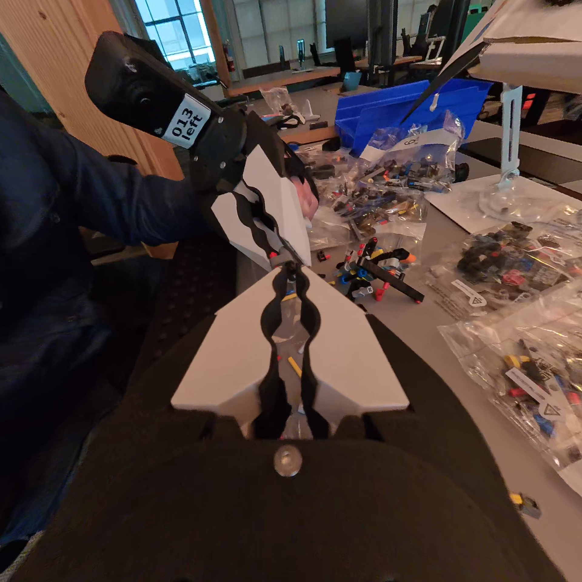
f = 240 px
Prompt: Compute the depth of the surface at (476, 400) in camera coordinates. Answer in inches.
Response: 7.4 in.

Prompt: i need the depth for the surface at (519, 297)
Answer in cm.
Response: 23.8 cm.

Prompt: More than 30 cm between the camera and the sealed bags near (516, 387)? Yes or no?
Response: No.

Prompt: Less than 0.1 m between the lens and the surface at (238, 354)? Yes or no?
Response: Yes.

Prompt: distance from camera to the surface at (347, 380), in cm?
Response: 7.0 cm.

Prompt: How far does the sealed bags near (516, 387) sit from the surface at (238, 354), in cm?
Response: 22.4 cm.

